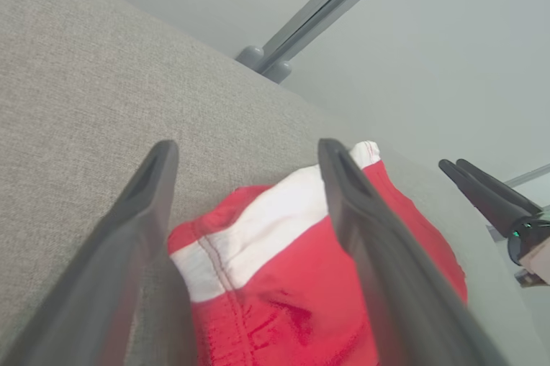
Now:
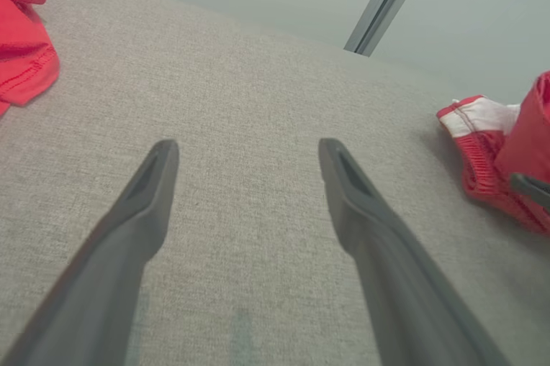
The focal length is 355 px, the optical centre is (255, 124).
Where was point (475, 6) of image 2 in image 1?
[410, 38]
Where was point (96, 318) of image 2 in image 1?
on the gripper
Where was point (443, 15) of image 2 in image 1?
[377, 37]
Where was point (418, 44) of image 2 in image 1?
[343, 60]
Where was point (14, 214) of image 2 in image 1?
out of view
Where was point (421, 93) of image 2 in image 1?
hidden
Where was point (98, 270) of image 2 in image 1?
on the gripper
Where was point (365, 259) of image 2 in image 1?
on the gripper
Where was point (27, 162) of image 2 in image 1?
out of view
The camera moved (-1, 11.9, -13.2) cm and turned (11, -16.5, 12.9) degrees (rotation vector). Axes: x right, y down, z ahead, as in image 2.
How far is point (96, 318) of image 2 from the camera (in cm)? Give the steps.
Match in image 1: it moves with the camera, so can't triangulate
Depth ≈ 6.0 cm
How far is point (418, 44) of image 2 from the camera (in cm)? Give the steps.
Match in image 1: (343, 60)
Lens distortion: small
With the camera's turn undone = (343, 60) rotated by (-11, 16.5, -12.9) degrees = (448, 93)
Disparity in y = 93 - 44 = 49 px
Pixels from centre = 93 - 124 = -31 px
Depth = (focal length * move down - pixels from centre * move ahead) / disparity = (355 * 11.9 - (-31) * (-13.2)) / 49 = (4224.5 - 409.2) / 49 = 3815.3 / 49 = 77.9 cm
